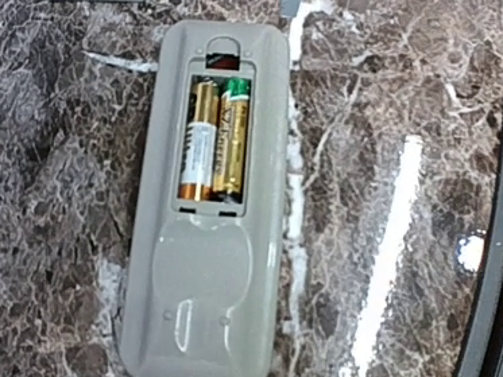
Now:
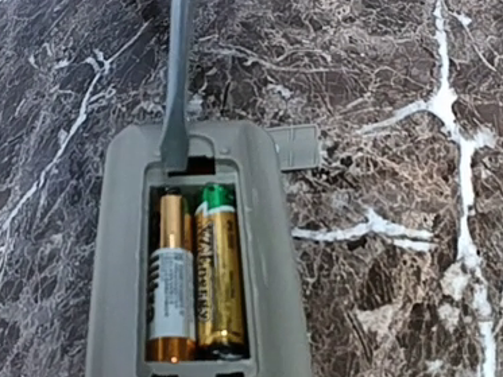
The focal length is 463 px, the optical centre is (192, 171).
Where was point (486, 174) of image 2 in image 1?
[317, 36]
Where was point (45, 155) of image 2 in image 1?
out of view
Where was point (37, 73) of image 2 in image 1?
out of view
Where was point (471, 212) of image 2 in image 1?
[295, 67]
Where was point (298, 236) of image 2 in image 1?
[112, 63]
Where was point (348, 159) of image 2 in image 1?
out of view
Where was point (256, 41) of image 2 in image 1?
out of view
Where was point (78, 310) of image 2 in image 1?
out of view
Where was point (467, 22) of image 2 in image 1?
out of view
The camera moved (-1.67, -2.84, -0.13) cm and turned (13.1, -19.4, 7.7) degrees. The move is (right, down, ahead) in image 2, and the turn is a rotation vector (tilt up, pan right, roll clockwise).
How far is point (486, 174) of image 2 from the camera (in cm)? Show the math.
Match in image 1: (317, 36)
Lens distortion: too large to triangulate
Depth: about 16.9 cm
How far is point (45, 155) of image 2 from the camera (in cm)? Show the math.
Match in image 1: out of view, so can't triangulate
Depth: about 29.6 cm
